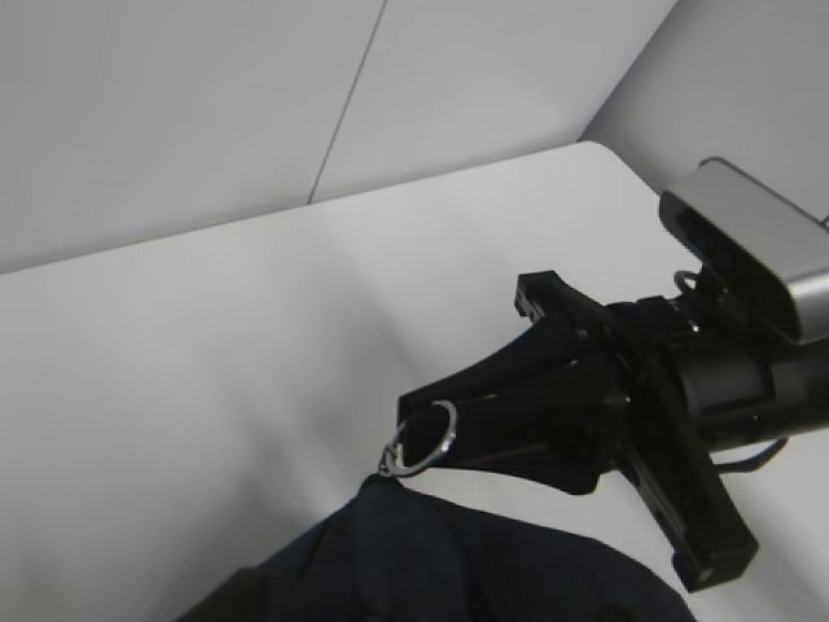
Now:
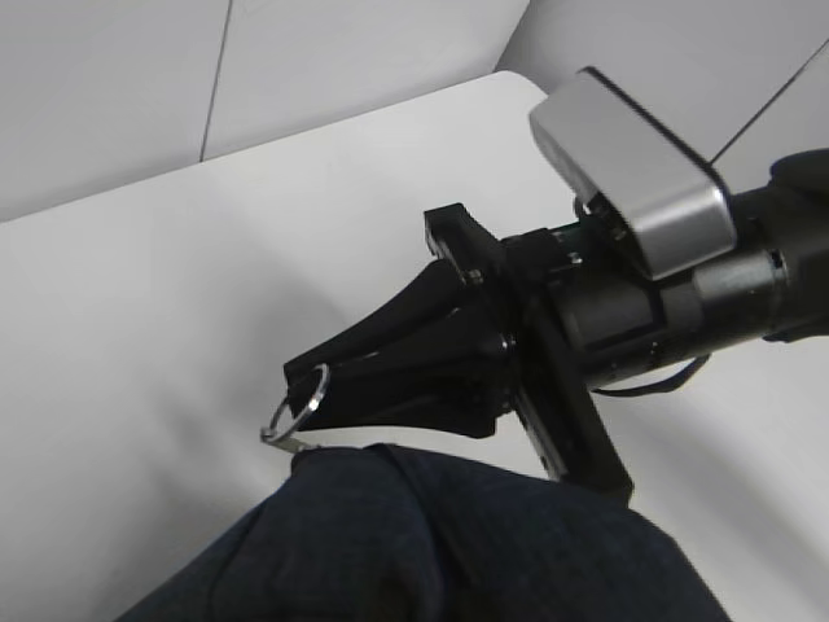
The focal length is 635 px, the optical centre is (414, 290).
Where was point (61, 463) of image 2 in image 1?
[165, 459]
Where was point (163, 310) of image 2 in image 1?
[264, 333]
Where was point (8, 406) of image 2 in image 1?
[127, 402]
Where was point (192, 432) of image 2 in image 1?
[277, 447]
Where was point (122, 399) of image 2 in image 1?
[221, 409]
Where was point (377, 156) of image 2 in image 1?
[467, 212]
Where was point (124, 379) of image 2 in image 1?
[225, 391]
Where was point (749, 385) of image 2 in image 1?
[816, 481]
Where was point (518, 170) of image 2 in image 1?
[600, 238]
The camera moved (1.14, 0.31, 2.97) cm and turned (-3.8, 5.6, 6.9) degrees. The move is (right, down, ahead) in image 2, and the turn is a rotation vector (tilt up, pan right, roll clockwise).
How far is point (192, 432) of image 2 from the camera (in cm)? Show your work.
Match in image 1: (277, 447)
Lens distortion: small
With the camera's turn undone = (277, 447) rotated by (3.8, -5.6, -6.9) degrees = (231, 425)
Parallax in x = 231 - 192 = 39 px
Pixels from centre = 231 - 414 = -183 px
Depth = (focal length * move right - pixels from centre * move ahead) / parallax = (635 * 1.14 - (-183) * 2.97) / 39 = (723.9 - (-543.51)) / 39 = 1267.41 / 39 = 32.5 cm
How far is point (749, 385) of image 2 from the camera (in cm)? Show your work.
Match in image 1: (816, 481)
Lens distortion: small
With the camera's turn undone = (816, 481) rotated by (3.8, -5.6, -6.9) degrees = (745, 385)
Parallax in x = 745 - 749 = -4 px, too small to triangulate
Estimated depth: about 51.8 cm
